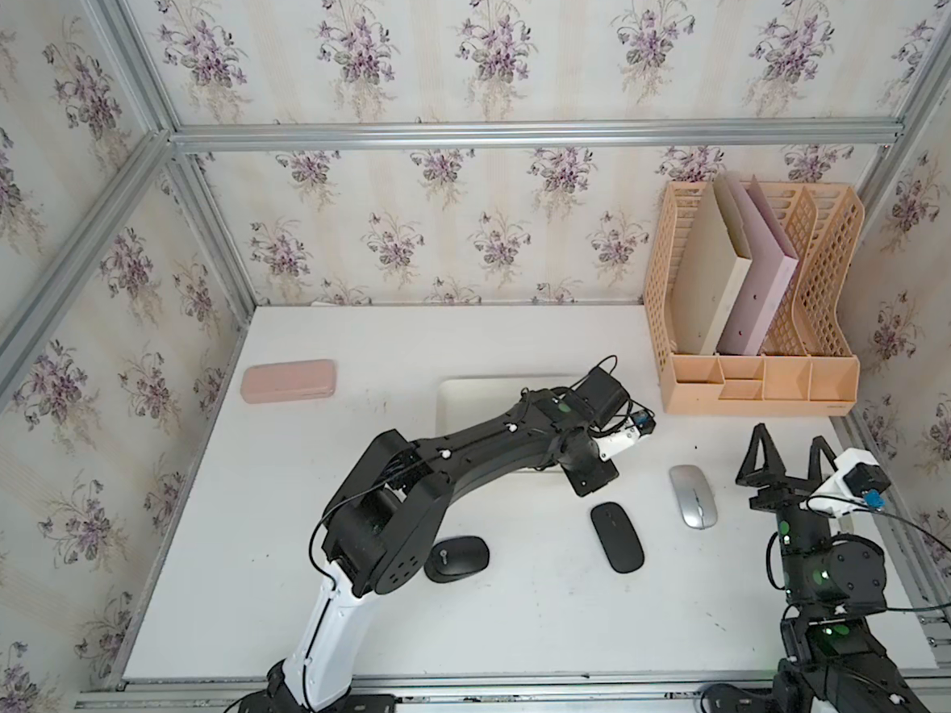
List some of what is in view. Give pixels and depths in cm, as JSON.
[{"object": "pink folder", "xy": [773, 260], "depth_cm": 89.6}, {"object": "peach desk file organizer", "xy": [807, 364], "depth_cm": 102.4}, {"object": "pink rectangular case", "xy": [316, 380], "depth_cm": 109.0}, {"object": "beige folder", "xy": [711, 256], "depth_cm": 102.5}]
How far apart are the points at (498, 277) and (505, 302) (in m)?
0.064
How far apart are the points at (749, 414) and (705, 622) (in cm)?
38.2
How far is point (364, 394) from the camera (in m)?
1.085
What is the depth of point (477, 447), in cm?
58.9
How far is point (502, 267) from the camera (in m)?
1.210
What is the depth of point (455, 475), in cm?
55.9
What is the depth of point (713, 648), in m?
0.830
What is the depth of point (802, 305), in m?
1.213
